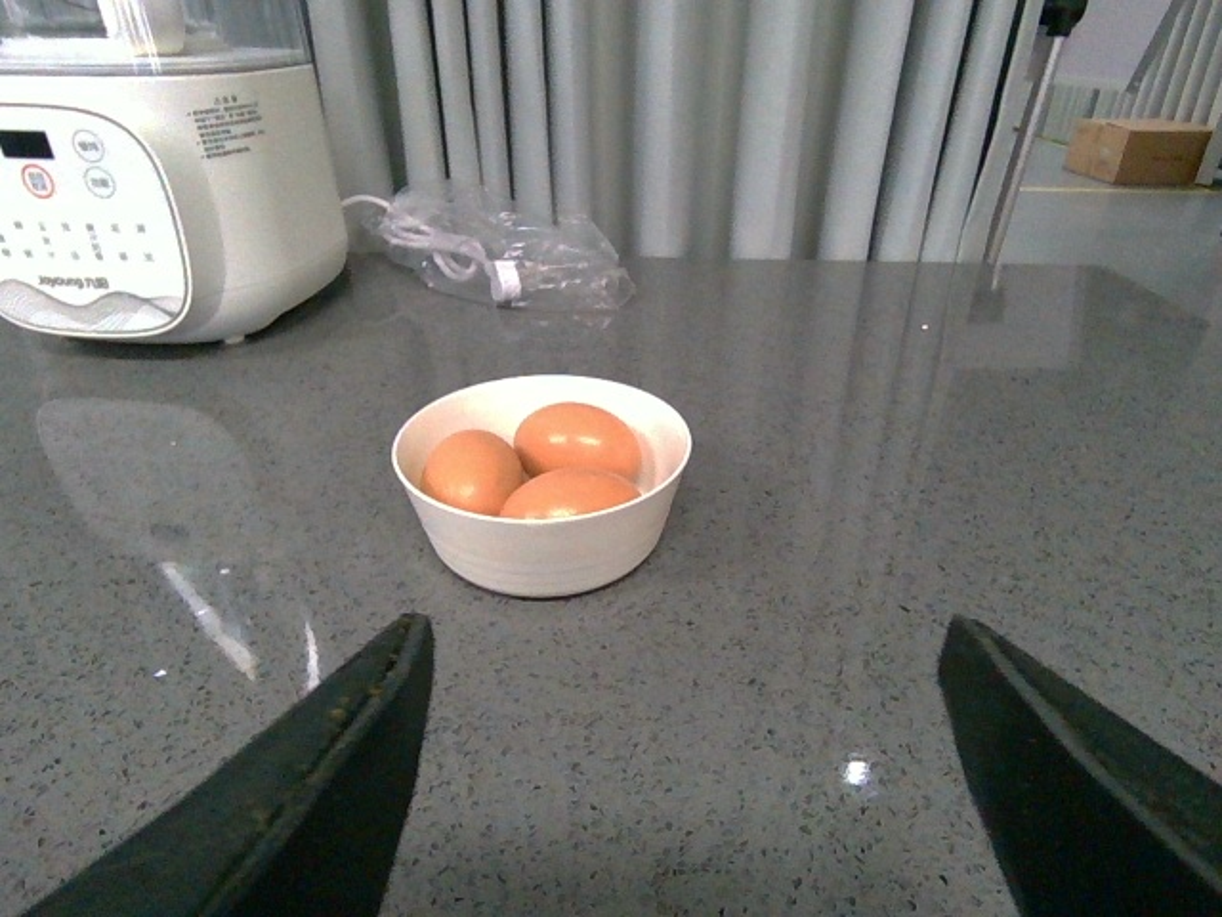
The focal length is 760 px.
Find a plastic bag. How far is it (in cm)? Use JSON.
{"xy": [482, 253], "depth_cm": 59.9}
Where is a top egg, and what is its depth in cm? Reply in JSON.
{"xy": [569, 434], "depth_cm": 32.4}
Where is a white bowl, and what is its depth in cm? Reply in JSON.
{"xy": [537, 558], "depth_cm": 26.9}
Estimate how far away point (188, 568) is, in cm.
30.8
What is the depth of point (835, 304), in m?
0.593
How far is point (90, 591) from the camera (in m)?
0.295
